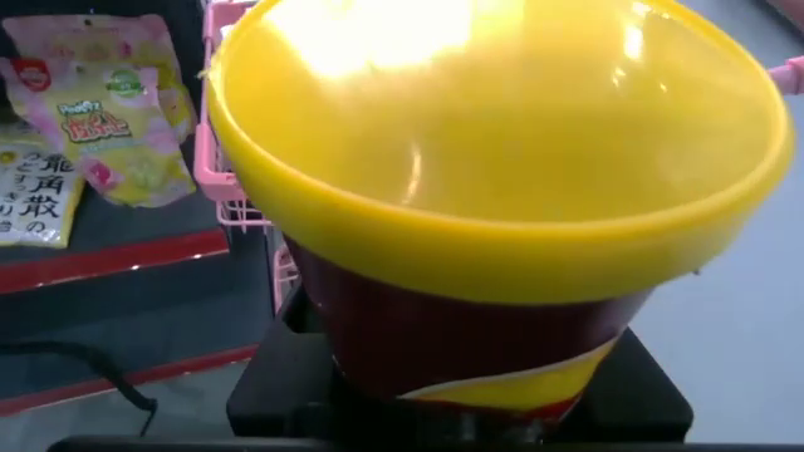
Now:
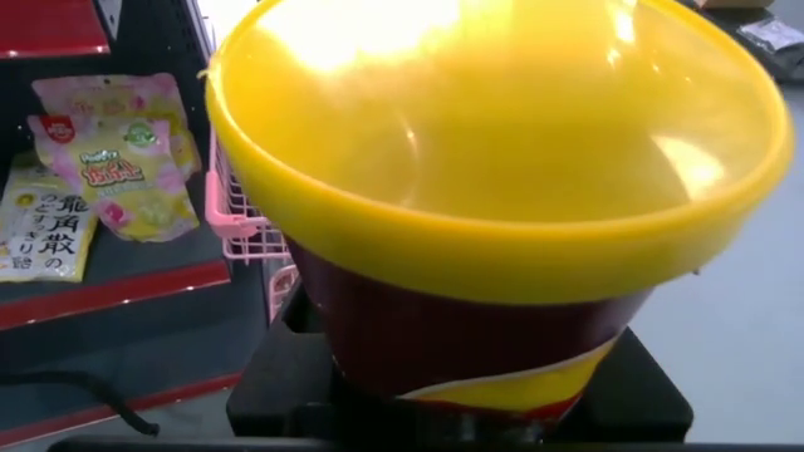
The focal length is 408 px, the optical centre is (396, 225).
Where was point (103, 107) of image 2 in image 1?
[85, 52]
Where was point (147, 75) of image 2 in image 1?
[134, 17]
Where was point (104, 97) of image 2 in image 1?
[86, 41]
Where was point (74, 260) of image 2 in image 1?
[59, 224]
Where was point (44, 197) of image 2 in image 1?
[26, 155]
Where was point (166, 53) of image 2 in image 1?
out of view
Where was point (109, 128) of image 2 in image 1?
[91, 75]
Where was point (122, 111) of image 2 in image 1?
[106, 57]
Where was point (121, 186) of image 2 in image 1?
[106, 142]
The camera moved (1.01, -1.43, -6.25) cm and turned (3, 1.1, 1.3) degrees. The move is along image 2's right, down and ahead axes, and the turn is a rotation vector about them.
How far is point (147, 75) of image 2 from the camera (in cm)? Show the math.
In image 1: (134, 17)
Lens distortion: small
Corrected for the turn = (134, 17) rotated by (-3, -1.1, -1.3) degrees = (125, 47)
Shift in y = 47 - 75 = -28 px
Pixels from centre = 47 - 225 = -178 px
Depth = (focal length × move down - pixels from centre × move ahead) / shift = (408 × (-1.43) - (-178) × (-6.25)) / (-28) = (-583.44 - 1112.5) / (-28) = -1695.94 / (-28) = 60.6 cm
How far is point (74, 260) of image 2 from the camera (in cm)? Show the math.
In image 1: (59, 224)
Lens distortion: small
Corrected for the turn = (59, 224) rotated by (-3, -1.1, -1.3) degrees = (45, 253)
Shift in x = 45 - 74 = -29 px
Pixels from centre = 45 - 396 = -351 px
Depth = (focal length × move right - pixels from centre × move ahead) / shift = (408 × 1.01 - (-351) × (-6.25)) / (-29) = (412.08 - 2193.75) / (-29) = -1781.67 / (-29) = 61.4 cm
